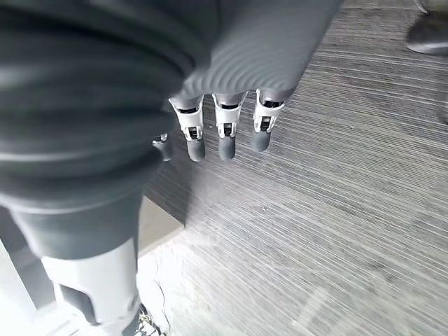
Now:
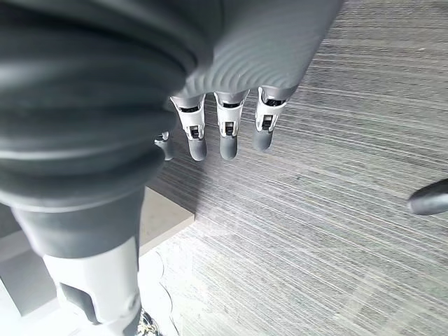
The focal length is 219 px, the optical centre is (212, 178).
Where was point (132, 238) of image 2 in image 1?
on the gripper
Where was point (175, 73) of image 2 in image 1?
on the gripper
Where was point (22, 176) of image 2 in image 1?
on the gripper
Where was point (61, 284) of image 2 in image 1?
on the gripper
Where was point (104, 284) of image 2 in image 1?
on the gripper
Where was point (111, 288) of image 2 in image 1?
on the gripper
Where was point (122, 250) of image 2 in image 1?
on the gripper
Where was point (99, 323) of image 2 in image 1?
on the gripper
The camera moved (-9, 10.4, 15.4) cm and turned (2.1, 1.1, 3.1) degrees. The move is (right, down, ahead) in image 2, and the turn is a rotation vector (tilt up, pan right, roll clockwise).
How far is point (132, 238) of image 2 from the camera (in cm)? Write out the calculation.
In image 1: it moves with the camera, so can't triangulate
Estimated depth: about 6.7 cm
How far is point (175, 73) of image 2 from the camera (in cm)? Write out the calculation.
In image 1: it moves with the camera, so can't triangulate
Estimated depth: about 6.1 cm
